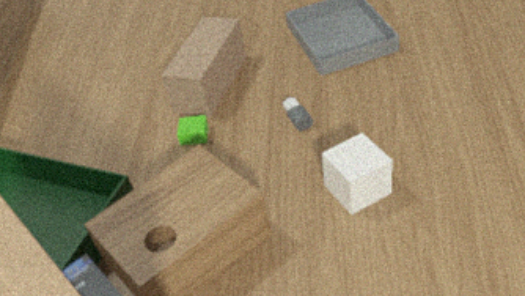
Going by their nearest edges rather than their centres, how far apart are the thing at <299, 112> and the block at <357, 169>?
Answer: 7 cm
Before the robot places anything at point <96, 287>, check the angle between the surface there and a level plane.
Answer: 0 deg
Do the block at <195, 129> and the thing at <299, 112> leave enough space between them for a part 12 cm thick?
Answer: No
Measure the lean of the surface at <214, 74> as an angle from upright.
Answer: 1 deg
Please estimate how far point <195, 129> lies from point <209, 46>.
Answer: 9 cm
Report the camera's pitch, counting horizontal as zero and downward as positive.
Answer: 44 deg
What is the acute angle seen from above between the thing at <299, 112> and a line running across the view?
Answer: 68 deg
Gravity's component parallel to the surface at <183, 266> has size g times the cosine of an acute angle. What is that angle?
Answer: 1 deg
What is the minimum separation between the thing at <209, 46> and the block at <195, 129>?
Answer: 1 cm
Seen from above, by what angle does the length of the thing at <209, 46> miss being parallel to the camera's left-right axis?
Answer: 70 deg
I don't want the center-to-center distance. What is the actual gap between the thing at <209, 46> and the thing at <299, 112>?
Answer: 7 cm
